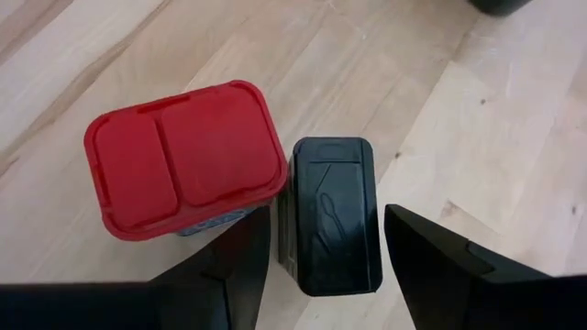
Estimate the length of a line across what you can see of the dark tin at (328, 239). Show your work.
True span ≈ 5.6 cm
Edges: (321, 138), (332, 295)
Span in the image = √((332 − 321)² + (295 − 138)²) = 157 px
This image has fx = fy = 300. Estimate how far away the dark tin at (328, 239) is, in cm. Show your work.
Distance from the camera = focal length × true span / span in the image = 300 × 5.6 / 157 = 10.7 cm
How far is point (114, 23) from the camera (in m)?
0.194
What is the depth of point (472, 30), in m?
0.235
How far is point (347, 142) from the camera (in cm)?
11.2
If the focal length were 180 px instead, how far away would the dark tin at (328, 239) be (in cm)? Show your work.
Distance from the camera = focal length × true span / span in the image = 180 × 5.6 / 157 = 6.4 cm
